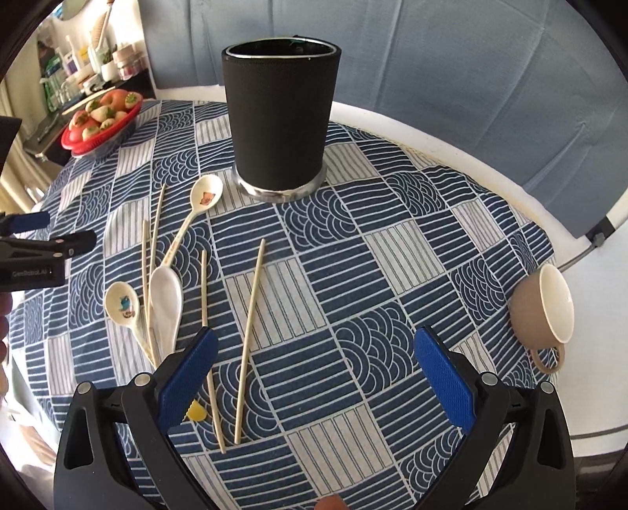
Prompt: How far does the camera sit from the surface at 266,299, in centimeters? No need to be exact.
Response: 21 centimeters

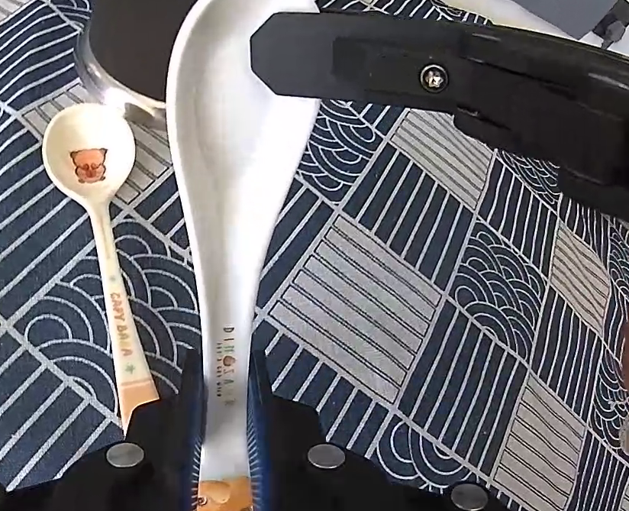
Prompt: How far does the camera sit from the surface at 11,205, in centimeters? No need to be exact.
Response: 17 centimeters

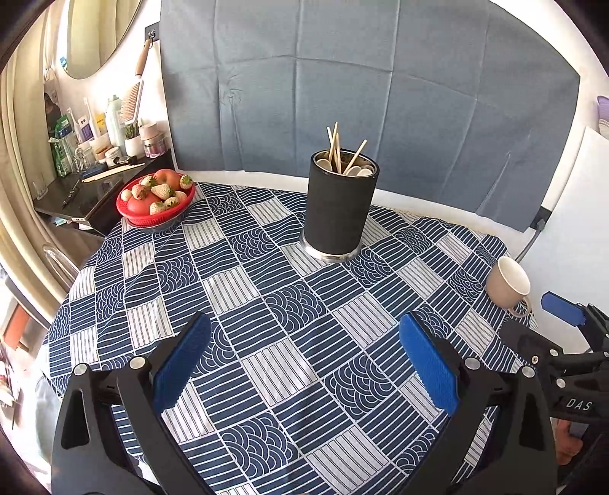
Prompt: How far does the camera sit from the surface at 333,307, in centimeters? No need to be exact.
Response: 34 centimeters

